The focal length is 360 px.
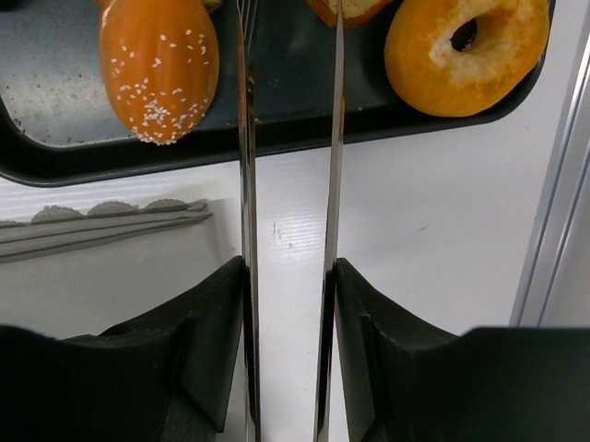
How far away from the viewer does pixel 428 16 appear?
0.196 m

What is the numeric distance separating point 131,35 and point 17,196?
13.5 centimetres

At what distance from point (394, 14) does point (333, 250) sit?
0.167m

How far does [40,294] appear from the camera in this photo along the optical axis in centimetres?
22.7

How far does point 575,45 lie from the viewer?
10.34 inches

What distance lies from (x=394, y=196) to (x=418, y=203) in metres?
0.024

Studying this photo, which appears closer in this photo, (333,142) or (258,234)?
(333,142)

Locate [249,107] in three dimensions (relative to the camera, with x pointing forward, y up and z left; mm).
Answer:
(222, 68, 33)

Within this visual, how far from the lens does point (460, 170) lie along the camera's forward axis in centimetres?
28.4

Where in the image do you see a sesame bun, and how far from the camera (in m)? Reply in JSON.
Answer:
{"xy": [158, 65], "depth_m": 0.157}

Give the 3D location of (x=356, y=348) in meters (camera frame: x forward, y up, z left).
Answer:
(0.082, -0.030, -0.012)

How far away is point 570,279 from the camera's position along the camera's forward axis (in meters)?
0.382

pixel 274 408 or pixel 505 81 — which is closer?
pixel 505 81

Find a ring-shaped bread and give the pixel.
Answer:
(466, 51)

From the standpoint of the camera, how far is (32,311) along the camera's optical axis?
232mm

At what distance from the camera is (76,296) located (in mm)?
232

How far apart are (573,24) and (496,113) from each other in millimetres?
92

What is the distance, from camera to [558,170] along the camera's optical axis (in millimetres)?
314

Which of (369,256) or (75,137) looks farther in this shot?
(369,256)
